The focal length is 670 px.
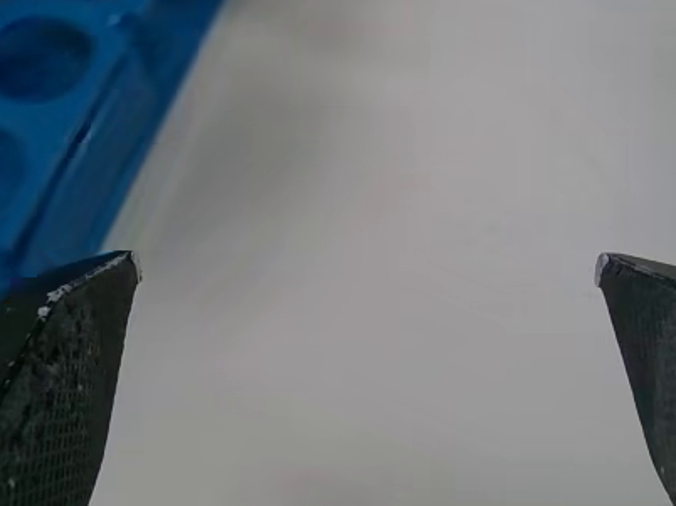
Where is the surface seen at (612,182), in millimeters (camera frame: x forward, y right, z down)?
(204, 83, -22)

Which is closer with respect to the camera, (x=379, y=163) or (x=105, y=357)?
(x=105, y=357)

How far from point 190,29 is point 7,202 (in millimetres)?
95

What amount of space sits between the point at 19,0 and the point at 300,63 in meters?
0.09

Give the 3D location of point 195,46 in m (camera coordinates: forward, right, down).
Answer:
(0.219, -0.048, -0.070)

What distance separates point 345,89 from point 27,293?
6.22 inches

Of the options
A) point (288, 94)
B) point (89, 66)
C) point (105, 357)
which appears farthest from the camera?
point (288, 94)

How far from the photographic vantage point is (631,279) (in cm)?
9.5

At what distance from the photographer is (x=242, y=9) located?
0.23 meters

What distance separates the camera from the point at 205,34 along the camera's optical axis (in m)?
0.22

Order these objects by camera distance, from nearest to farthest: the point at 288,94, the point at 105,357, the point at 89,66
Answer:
the point at 105,357
the point at 89,66
the point at 288,94

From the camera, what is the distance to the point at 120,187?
197mm

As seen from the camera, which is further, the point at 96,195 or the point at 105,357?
the point at 96,195

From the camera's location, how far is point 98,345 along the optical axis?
0.08 m

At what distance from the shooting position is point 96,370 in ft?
0.27

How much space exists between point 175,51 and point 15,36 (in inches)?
2.18

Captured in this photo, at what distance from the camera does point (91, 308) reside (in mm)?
82

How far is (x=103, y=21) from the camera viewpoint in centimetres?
16.6

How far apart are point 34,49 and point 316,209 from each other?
8.9 centimetres

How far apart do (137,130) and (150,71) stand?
0.02m

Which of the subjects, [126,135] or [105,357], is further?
[126,135]

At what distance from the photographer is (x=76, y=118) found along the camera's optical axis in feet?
0.51

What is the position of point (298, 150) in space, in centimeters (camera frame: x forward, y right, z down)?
(20.7, -1.2, -3.2)
